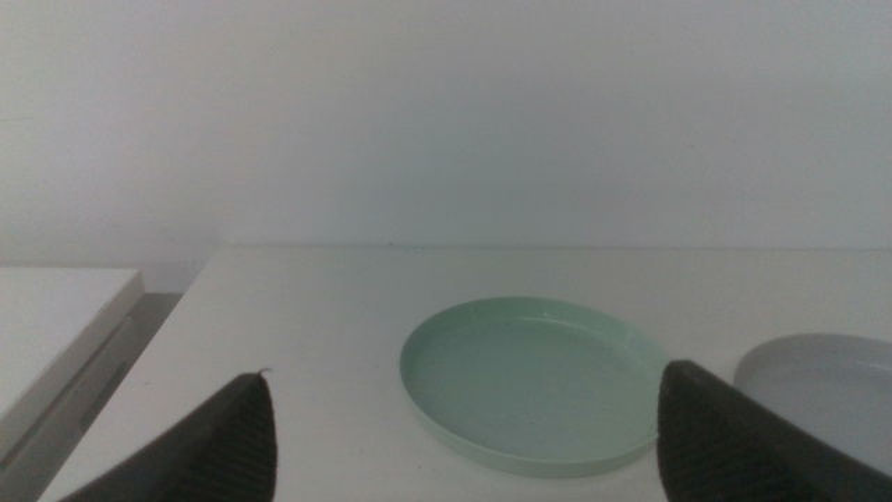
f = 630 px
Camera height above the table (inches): 10.5
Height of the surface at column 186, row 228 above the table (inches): 0.7
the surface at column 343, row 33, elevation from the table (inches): 8.2
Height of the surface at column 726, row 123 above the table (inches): 5.1
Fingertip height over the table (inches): 7.4
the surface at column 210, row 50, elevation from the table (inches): 7.5
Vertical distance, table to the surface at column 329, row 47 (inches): 7.7
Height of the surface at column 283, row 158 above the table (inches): 3.6
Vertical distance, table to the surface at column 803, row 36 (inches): 8.2
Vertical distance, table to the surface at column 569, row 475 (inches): 0.0
